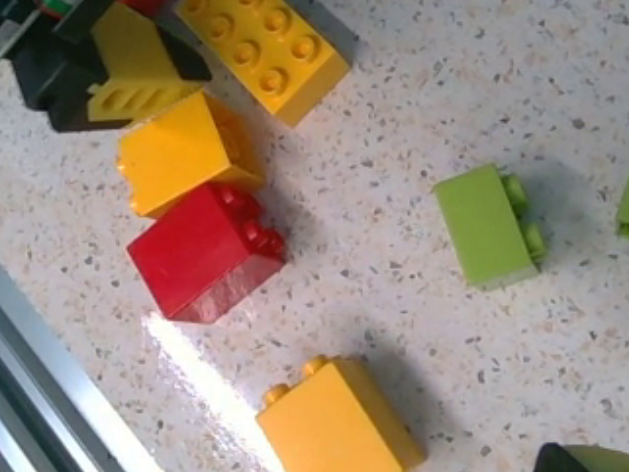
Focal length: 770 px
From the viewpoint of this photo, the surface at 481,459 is 24.8 cm away.
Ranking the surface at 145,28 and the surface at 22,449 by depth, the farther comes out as the surface at 22,449.
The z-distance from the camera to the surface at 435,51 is 27.2 cm.
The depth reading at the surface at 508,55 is 26.3 cm.
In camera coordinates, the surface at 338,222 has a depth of 27.6 cm.
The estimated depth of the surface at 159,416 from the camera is 28.9 cm.
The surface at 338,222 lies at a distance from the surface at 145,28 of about 9.6 cm.
